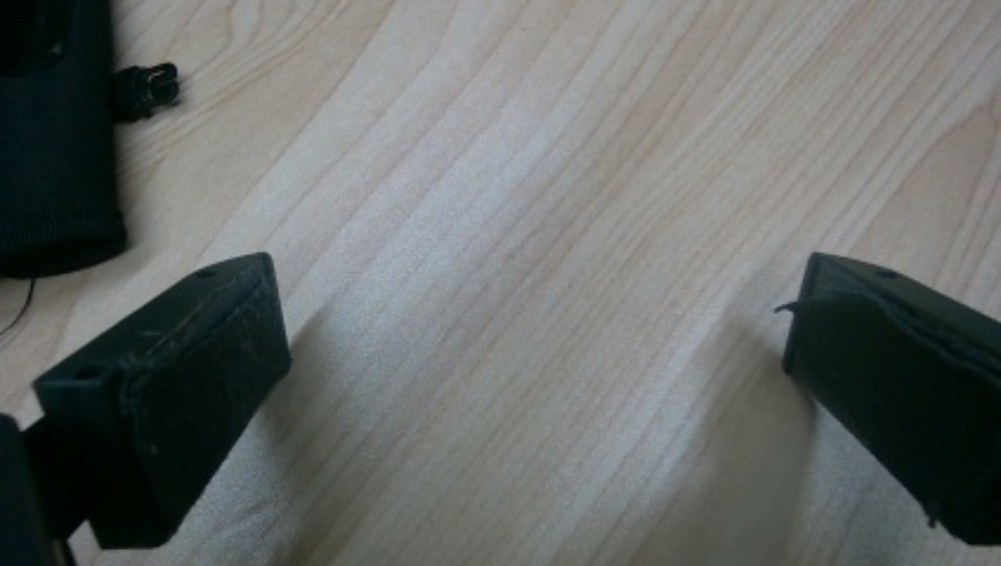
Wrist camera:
<question>Say the depth of the small black clip at pixel (145, 86). Give it in cm.</question>
<answer>~11.5 centimeters</answer>
<question>How wide is the small black clip at pixel (145, 86) from the gripper's point of view? Give it in cm.</question>
<answer>~1.4 centimeters</answer>
